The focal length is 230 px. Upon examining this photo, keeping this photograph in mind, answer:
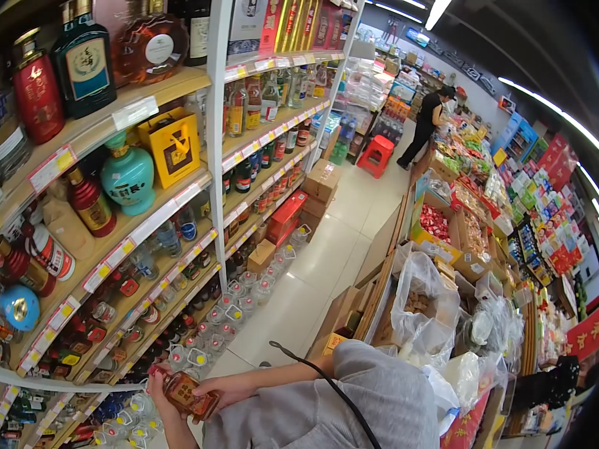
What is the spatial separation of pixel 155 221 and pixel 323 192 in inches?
50.42

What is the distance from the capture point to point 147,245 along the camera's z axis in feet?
2.23

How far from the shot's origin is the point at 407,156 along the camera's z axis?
3161 mm

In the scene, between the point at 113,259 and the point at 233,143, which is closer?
the point at 113,259

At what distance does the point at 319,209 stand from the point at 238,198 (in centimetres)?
91.1

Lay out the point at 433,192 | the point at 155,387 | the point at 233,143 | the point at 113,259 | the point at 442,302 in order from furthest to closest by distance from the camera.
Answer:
the point at 433,192, the point at 442,302, the point at 233,143, the point at 113,259, the point at 155,387

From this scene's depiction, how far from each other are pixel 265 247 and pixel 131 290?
101.1cm

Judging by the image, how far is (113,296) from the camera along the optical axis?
1.873 feet

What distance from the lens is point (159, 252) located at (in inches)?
29.06

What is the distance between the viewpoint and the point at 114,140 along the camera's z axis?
13.29 inches

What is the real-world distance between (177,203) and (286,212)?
101.2 cm

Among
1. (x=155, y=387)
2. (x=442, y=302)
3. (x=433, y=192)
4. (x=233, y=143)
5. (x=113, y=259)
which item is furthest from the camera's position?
(x=433, y=192)

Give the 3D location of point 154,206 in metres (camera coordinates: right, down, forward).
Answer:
(-0.376, -0.049, 0.517)

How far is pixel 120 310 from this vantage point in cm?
57.1

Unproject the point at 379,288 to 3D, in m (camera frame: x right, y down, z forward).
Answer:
(0.427, 0.335, 1.140)

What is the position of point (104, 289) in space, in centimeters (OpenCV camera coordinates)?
(-60.7, 20.5, 51.1)

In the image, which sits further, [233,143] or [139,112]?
[233,143]

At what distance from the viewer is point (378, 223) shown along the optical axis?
2.37 meters

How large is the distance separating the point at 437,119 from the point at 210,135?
297.7 centimetres

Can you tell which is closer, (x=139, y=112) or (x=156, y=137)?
(x=139, y=112)

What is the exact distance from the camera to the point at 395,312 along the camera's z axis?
82.2cm

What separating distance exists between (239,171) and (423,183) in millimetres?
1251

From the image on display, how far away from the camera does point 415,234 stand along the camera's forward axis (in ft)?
3.75
